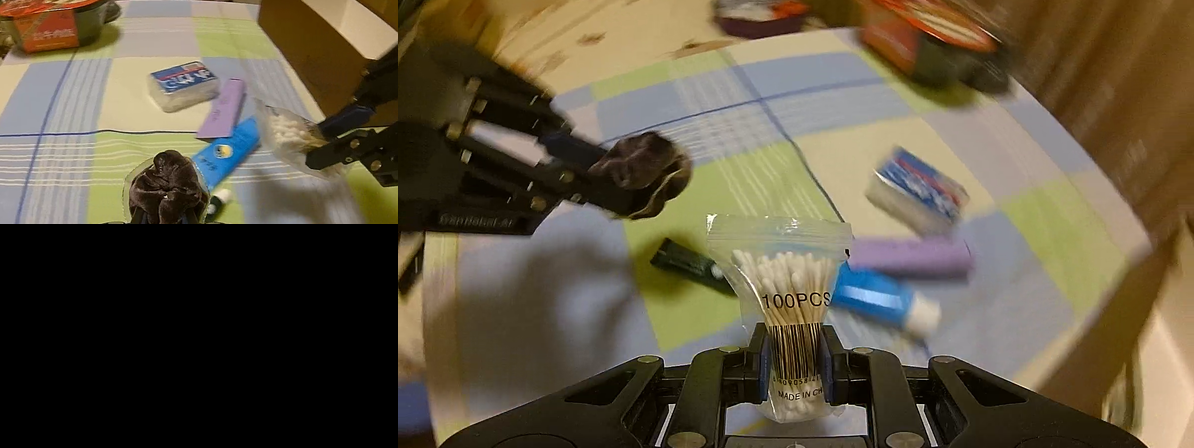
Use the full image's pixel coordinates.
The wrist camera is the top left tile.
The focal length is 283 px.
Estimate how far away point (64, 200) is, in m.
0.263
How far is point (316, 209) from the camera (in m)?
0.260
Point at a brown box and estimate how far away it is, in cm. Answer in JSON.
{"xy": [316, 41], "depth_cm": 35.9}
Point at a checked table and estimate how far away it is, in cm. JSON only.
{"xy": [65, 113], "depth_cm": 35.0}
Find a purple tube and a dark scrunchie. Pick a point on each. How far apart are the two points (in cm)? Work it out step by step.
Purple tube: pixel (222, 115), depth ≈ 32.9 cm
Dark scrunchie: pixel (168, 190), depth ≈ 14.8 cm
Gap in the image plane ≈ 8.8 cm
Depth gap = 32.9 - 14.8 = 18.1 cm
Distance = √(gap in the image plane² + depth gap²) = √(8.8² + 18.1²) = 20.1 cm
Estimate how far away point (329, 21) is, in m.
0.560
